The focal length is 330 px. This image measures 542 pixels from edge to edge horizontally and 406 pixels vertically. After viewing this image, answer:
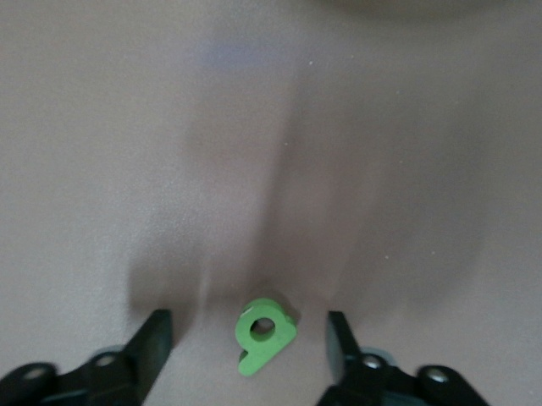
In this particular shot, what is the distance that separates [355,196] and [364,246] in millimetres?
24

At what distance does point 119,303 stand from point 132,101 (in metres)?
0.09

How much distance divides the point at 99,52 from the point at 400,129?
13.7 centimetres

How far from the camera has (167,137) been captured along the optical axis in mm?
145

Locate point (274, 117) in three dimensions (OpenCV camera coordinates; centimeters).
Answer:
(0.1, -3.9, 14.5)

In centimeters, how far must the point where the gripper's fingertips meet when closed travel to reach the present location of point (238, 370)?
2.2

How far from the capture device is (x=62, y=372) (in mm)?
153

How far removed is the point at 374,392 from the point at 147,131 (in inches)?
5.17

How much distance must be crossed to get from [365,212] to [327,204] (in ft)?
0.06

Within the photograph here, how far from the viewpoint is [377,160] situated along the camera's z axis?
14.8 centimetres

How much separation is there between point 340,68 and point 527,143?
0.09m

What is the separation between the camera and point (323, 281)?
0.15 m

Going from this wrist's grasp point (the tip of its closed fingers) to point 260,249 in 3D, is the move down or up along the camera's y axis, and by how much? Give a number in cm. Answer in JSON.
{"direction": "up", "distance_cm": 3.9}

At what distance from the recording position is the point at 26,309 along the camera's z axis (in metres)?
0.15

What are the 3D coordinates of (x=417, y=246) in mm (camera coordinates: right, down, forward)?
(67, 20, 152)

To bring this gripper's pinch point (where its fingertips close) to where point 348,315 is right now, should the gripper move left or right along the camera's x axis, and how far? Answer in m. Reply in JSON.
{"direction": "right", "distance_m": 0.046}

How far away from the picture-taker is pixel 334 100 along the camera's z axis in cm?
14.5

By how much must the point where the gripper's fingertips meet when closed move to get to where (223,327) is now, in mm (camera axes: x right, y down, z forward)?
(-12, -2, -11)

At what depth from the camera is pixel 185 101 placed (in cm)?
14.4

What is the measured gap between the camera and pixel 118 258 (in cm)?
14.9

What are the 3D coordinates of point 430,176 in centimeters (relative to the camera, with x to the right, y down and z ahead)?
(7.2, -1.3, 14.9)

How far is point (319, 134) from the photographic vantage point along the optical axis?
146 millimetres
